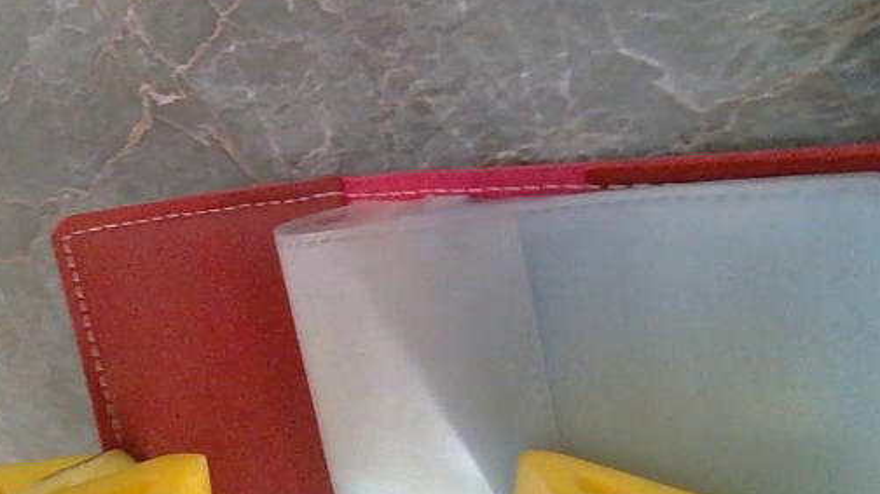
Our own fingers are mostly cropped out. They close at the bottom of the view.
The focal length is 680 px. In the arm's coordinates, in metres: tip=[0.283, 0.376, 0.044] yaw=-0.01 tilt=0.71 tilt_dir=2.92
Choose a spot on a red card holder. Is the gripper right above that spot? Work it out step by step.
Red card holder: at (178, 306)
Going straight down, the gripper lands at: (399, 452)
Gap right in the picture ≈ -0.050 m
Gap up in the picture ≈ 0.008 m
Picture right, in the arm's axes = (cos(yaw), sin(yaw)) = (cos(-0.01), sin(-0.01)) = (1.000, -0.010)
Picture up, in the arm's axes = (-sin(yaw), cos(yaw)) = (0.010, 1.000)
Move = gap right * picture right + gap up * picture up = -0.050 * (1.000, -0.010) + 0.008 * (0.010, 1.000) = (-0.050, 0.009) m
Target = tip + move = (0.283, 0.376) + (-0.050, 0.009) = (0.233, 0.385) m
Length of the move = sqrt((-0.050)^2 + 0.009^2) = 0.051 m
Lined up (within 0.02 m)? 0.051 >= 0.02, so no
